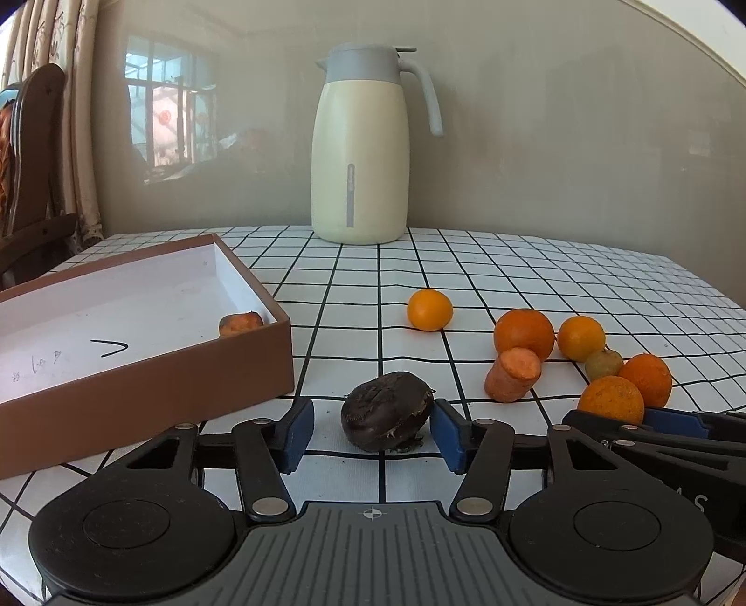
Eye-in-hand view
> Which vertical rule-of-thirds line is the shallow box @ (112, 352) nearer to: right or left?
left
> Moving the shallow box @ (112, 352) the greatest distance sideways to touch a side border, which border, right or left, would it touch?
right
